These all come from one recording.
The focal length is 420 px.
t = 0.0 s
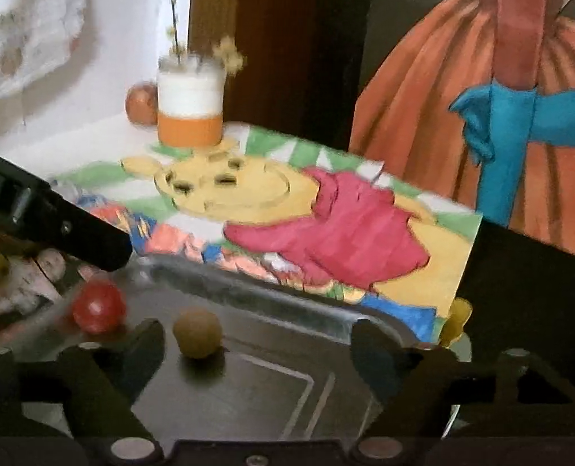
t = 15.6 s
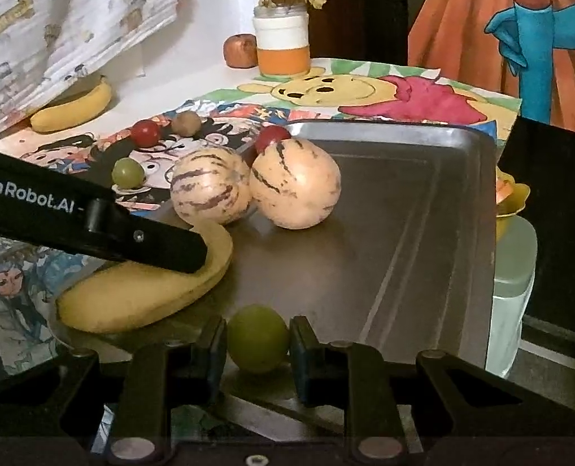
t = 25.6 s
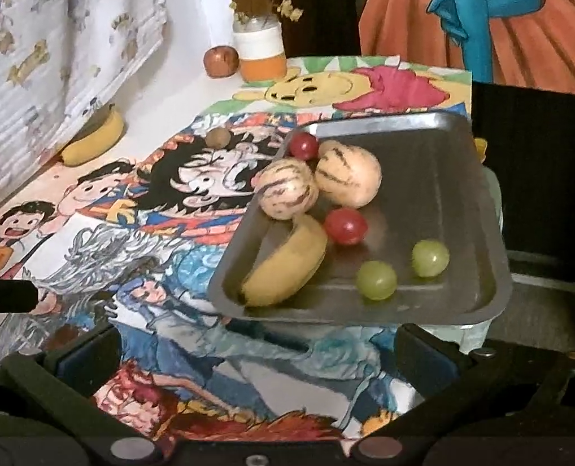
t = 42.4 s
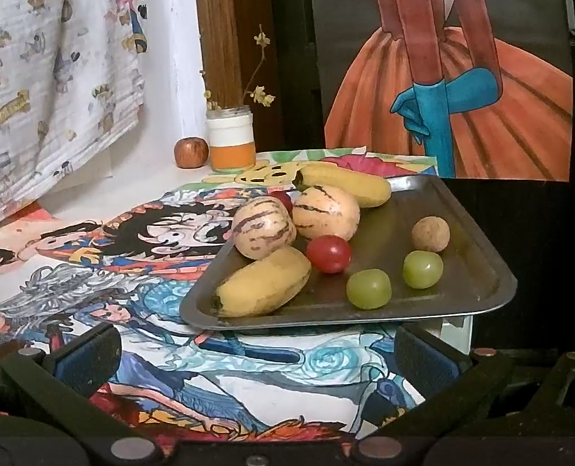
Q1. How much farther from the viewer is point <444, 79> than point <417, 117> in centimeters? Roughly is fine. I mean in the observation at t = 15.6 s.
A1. 14

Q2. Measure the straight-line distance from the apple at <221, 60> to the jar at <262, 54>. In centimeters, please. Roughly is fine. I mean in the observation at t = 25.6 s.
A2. 10

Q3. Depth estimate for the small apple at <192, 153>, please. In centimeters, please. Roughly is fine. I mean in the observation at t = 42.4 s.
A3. 76

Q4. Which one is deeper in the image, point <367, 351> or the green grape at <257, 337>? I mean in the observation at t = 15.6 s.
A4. green grape at <257, 337>

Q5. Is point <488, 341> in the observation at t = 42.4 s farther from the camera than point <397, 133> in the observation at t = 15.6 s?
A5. Yep.

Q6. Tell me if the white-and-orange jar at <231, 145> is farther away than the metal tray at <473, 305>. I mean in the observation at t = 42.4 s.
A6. Yep.

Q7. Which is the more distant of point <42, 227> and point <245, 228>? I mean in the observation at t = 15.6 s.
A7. point <245, 228>

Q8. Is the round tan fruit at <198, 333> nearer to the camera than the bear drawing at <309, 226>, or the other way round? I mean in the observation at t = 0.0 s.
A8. round tan fruit

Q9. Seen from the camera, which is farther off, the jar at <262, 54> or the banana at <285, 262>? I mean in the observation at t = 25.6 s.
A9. jar

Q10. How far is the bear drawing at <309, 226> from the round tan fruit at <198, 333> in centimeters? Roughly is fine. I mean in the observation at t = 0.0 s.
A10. 17

